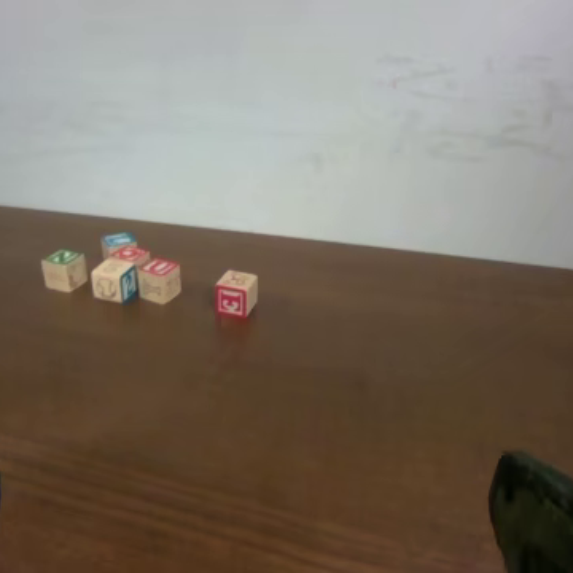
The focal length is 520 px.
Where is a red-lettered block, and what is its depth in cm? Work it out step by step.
Pixel: (237, 284)
Endpoints: (236, 271), (236, 315)
Size in pixels = 315 - 271 = 44 px
True size ≈ 4.1 cm
Depth = focal length × true size / size in pixels = 520 × 4.1 / 44 = 48.5 cm
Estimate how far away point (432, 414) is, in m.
0.364
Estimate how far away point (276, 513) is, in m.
0.289
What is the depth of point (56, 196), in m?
0.698
